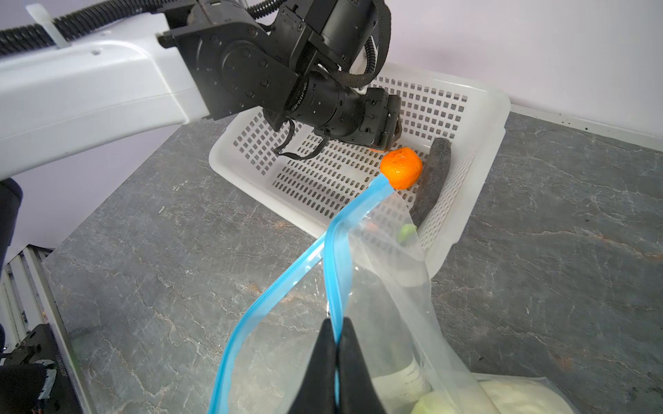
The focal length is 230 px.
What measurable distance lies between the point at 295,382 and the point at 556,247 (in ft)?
1.17

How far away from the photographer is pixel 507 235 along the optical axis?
30.5 cm

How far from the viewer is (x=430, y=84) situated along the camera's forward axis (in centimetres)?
32.4

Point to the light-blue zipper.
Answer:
(333, 273)

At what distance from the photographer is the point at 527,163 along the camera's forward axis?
0.34m

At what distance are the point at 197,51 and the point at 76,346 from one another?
50.7cm

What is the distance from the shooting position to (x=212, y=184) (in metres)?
0.47

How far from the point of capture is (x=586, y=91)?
34.2 centimetres

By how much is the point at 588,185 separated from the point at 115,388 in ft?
2.32

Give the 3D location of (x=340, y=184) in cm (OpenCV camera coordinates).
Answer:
(0.9, -2.3, 39.2)

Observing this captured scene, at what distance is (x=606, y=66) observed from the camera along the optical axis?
1.020 feet

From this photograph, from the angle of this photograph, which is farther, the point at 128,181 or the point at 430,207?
the point at 128,181

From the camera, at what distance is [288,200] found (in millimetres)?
401

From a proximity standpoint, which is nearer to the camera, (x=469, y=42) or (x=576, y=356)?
(x=576, y=356)

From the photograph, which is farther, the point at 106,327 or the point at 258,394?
the point at 106,327

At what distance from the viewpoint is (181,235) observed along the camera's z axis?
16.84 inches

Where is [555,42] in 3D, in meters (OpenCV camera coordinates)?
(0.308, -0.205, 0.325)

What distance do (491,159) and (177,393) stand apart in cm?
47.3
